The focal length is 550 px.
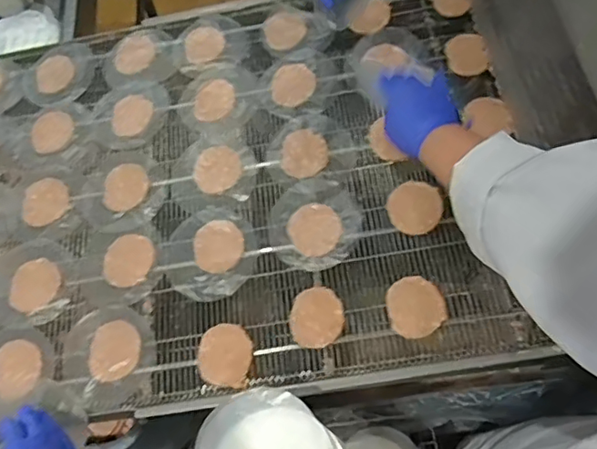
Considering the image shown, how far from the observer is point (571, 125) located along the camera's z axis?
523 mm

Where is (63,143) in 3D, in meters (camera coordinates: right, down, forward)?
(-0.350, -0.120, 0.837)

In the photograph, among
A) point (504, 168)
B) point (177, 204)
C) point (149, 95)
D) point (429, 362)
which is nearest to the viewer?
point (504, 168)

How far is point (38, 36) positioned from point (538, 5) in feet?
3.52

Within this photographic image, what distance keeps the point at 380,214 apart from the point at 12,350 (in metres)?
0.49

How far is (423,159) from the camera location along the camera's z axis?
1.886 feet

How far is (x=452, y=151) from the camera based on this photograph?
0.55 m

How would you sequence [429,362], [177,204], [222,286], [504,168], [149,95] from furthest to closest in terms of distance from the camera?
[149,95]
[177,204]
[222,286]
[429,362]
[504,168]

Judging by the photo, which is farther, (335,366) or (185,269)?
(185,269)

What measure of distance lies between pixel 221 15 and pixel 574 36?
1.880 ft

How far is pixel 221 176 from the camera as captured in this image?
0.77 meters

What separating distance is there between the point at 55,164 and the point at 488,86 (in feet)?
2.08

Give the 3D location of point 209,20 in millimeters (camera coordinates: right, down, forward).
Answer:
(-144, -328, 900)

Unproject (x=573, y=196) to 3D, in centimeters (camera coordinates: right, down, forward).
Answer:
(19.9, -2.0, 39.3)

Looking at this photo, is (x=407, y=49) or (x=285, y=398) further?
(x=407, y=49)

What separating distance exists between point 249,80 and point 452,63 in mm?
300

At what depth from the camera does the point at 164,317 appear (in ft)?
2.27

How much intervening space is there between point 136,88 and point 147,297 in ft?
1.12

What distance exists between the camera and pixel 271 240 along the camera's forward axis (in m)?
0.71

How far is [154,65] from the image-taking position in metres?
0.87

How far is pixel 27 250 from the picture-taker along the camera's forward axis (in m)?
0.76

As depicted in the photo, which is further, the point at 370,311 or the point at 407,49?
the point at 407,49

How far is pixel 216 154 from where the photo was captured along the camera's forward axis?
78.5 centimetres
